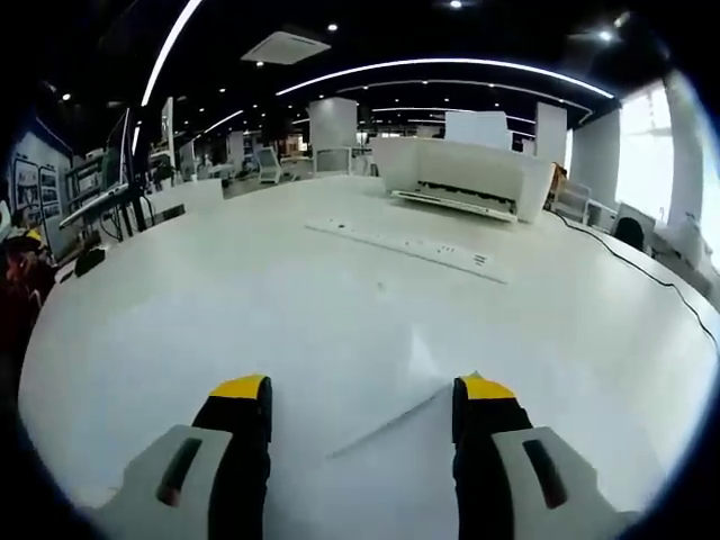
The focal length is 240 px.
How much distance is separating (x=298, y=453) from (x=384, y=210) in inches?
16.67

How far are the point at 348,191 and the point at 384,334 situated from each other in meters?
0.549

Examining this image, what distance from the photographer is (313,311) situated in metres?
0.182

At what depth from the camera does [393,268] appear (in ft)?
0.807

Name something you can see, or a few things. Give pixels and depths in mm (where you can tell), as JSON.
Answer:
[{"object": "dark cable", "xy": [646, 272]}, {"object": "papers", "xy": [388, 456], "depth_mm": 84}, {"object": "white printer", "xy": [461, 174], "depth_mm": 473}, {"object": "flat white power strip", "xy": [411, 242], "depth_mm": 305}]

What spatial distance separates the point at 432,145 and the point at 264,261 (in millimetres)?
420

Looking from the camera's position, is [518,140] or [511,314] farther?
[518,140]

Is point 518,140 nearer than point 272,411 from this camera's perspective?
No

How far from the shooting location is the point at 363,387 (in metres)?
0.121

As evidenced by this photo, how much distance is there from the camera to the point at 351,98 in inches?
189.29

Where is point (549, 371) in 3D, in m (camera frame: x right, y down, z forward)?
(0.130, 0.068, 0.114)

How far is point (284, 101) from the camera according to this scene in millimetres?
4394

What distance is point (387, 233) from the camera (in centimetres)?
33.5

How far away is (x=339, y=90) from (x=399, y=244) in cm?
625.8

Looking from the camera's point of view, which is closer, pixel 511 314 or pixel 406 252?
pixel 511 314

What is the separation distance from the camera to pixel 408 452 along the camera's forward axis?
8.5 centimetres

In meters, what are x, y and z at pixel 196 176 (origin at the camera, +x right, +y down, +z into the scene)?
(-1.568, -0.921, 1.718)

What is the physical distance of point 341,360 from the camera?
13.9 cm
